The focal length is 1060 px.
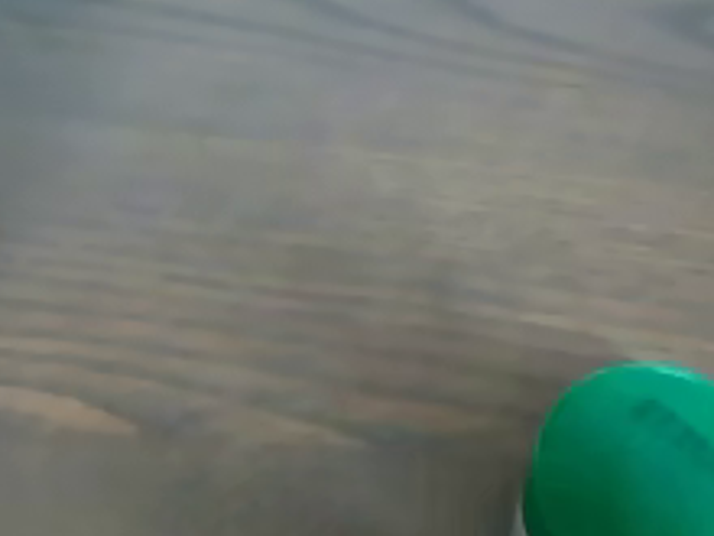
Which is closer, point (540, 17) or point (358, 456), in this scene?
point (358, 456)

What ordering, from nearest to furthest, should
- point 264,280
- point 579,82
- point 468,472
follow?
point 468,472, point 264,280, point 579,82

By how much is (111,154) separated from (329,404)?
0.148 meters

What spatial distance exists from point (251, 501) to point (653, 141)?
0.235 meters

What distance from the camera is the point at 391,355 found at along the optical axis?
0.387m

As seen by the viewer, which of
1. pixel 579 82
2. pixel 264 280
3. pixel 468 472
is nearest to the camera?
pixel 468 472

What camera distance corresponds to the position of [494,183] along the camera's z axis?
0.442 meters

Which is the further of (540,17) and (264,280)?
(540,17)

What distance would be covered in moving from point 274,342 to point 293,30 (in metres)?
0.173

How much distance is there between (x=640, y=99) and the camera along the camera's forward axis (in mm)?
473

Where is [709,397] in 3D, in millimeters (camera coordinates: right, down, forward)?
(95, 35, 273)

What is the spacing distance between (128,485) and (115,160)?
0.148 m

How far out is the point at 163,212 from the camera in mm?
433

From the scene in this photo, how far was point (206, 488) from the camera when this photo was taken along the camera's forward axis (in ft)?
1.169

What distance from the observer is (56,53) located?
0.493 m

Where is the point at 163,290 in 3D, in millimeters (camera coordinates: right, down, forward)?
(-68, 9, 409)

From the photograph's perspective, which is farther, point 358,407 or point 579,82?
point 579,82

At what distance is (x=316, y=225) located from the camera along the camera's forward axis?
1.405ft

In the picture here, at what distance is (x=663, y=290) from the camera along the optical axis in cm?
40.3

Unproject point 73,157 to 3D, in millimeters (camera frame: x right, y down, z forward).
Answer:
(-108, -42, 453)

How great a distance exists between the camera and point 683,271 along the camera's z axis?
0.408 metres

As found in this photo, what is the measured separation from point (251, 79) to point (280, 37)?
0.030 m

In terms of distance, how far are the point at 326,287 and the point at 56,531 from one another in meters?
0.126
